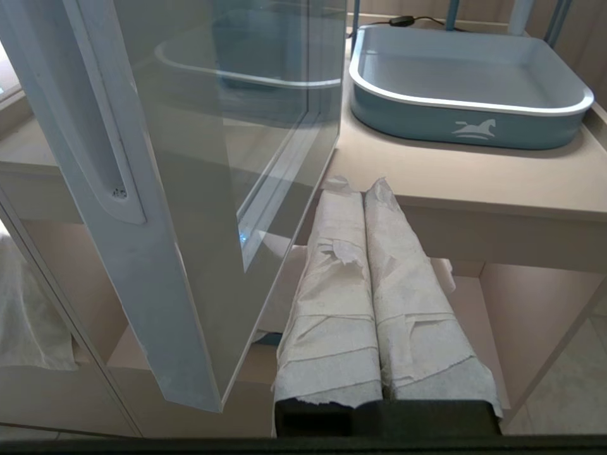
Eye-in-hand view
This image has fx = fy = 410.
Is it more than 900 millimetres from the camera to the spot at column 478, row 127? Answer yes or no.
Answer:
No.
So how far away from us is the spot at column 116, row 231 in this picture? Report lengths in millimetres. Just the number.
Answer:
169
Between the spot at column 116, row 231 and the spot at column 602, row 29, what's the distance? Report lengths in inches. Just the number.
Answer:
46.0
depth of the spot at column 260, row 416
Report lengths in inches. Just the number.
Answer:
36.2
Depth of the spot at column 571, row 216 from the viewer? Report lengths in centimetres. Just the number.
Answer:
45.6
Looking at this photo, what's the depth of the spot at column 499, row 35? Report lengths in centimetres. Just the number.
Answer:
76.4
